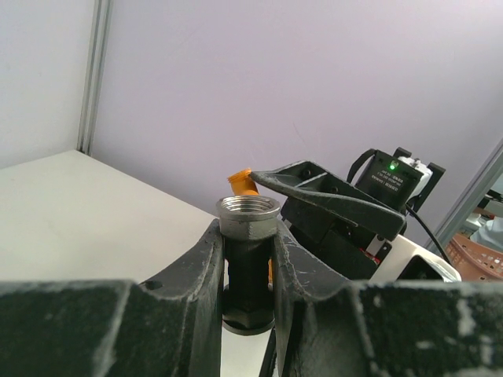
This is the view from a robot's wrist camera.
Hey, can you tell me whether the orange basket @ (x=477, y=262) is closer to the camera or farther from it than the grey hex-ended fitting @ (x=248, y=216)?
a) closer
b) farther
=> b)
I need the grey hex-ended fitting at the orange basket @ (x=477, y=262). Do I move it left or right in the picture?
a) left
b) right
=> b)
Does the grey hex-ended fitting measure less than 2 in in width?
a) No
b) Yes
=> b)
